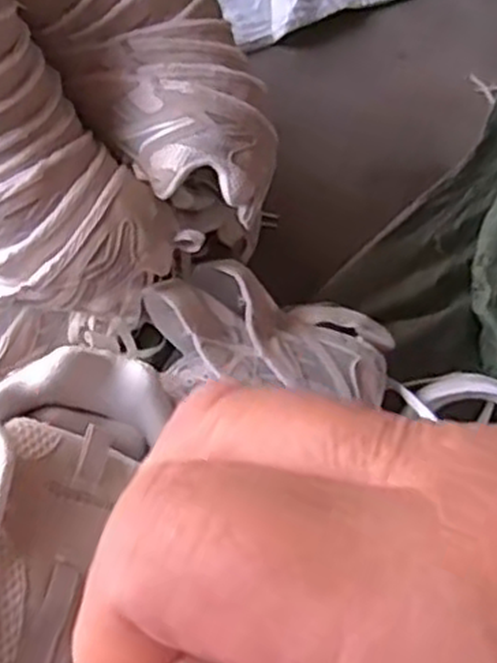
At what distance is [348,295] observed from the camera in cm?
89.4

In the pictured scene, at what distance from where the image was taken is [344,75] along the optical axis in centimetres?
107.9

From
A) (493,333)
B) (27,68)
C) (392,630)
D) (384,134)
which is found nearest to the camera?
(392,630)

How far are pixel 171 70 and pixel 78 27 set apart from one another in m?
0.092

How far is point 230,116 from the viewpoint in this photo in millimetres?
640

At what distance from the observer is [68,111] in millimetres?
660

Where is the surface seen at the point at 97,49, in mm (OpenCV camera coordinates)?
(-131, -245, 672)

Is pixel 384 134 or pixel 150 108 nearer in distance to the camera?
pixel 150 108

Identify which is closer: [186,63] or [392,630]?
[392,630]

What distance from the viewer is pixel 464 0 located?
1.143m

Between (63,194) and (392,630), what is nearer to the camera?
(392,630)

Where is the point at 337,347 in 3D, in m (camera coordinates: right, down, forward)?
(0.078, 0.012, 0.722)

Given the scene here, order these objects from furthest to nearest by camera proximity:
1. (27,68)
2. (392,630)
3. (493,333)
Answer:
(493,333) → (27,68) → (392,630)

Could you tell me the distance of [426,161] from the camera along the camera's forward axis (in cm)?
104.0

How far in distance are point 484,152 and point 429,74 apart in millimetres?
172

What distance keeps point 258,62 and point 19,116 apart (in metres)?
0.520

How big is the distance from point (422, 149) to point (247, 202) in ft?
1.500

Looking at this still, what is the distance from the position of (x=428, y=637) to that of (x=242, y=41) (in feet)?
3.581

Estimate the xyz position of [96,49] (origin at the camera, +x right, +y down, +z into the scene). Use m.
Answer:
(-0.132, -0.245, 0.672)

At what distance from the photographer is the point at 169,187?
656mm

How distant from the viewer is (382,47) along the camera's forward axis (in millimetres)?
1105

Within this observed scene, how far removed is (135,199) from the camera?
2.145 feet

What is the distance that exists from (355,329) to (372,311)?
5.60 inches
